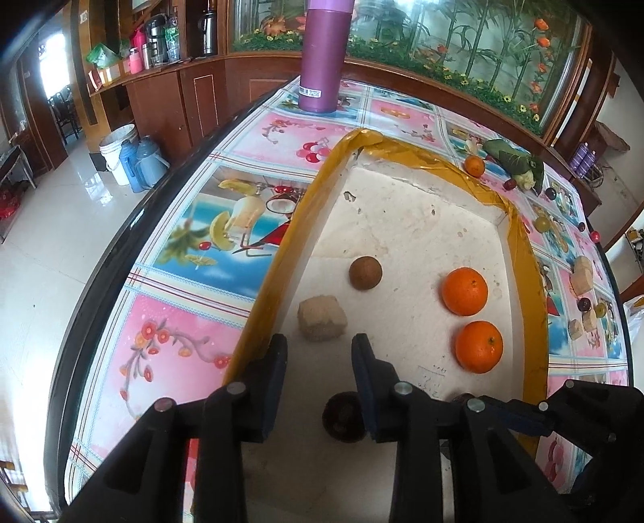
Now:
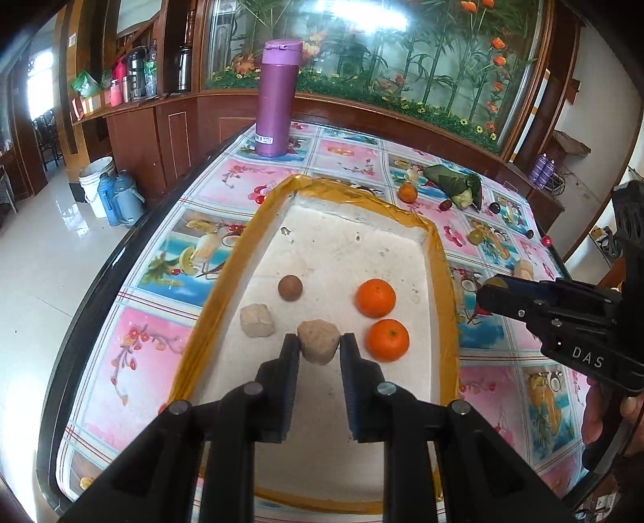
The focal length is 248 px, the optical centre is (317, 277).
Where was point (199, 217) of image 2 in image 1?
[235, 176]
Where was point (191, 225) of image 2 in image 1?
[225, 185]
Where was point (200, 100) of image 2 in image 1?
[228, 62]
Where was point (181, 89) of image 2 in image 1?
[207, 52]
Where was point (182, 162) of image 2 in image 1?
[210, 125]
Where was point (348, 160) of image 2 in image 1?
[404, 123]
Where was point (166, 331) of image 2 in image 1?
[192, 329]
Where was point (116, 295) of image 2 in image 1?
[126, 278]
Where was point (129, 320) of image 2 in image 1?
[143, 312]
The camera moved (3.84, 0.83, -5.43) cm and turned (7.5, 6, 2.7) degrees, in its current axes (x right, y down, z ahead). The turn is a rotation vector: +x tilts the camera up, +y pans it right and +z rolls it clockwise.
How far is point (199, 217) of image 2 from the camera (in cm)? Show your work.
Same point in image 1: (235, 176)
Lens distortion: too large to triangulate
Depth by eye ≈ 26.9 cm
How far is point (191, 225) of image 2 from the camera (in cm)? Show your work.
Same point in image 1: (225, 185)
Lens distortion: too large to triangulate
Depth by eye ≈ 25.9 cm
